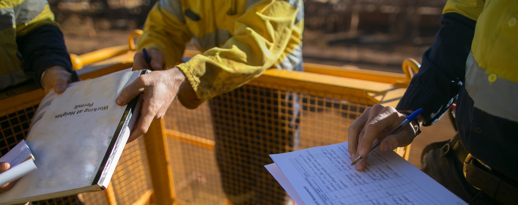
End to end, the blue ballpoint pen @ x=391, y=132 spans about 143 mm.
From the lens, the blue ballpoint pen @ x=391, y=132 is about 607 mm away.
